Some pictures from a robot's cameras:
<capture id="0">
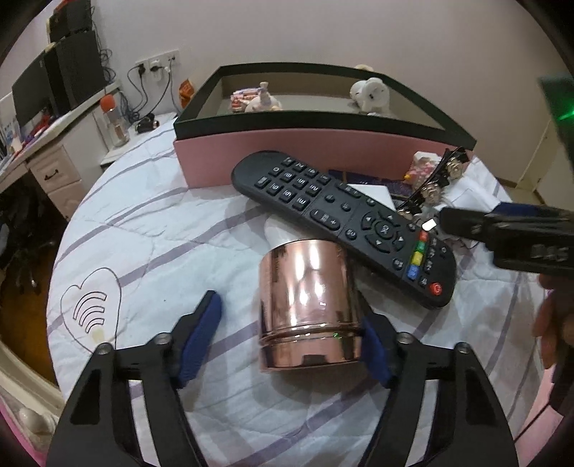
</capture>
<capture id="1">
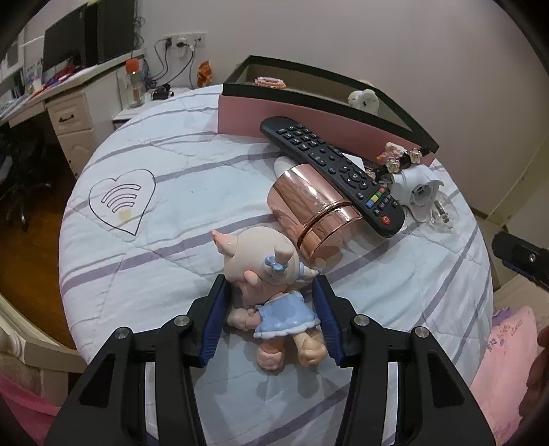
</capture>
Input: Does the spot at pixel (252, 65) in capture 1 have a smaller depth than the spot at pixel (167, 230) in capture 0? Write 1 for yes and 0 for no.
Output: 0
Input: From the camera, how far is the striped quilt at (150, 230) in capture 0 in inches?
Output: ~5.5 in
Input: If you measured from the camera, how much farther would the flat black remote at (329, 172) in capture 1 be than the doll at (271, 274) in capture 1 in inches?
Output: ~2.3 in
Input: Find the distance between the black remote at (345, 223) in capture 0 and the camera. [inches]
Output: ~4.3 in
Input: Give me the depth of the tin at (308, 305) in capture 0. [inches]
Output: ~3.1 in
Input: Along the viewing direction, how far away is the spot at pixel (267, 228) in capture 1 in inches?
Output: ~4.2 in
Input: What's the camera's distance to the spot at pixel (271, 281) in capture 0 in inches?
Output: ~3.6 in
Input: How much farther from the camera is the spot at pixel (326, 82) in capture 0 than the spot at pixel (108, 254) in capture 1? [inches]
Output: 7.1 in
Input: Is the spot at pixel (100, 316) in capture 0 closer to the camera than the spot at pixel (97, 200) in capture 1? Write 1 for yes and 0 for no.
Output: 1
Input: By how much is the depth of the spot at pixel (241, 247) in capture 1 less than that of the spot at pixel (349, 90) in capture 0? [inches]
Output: 7.9 in
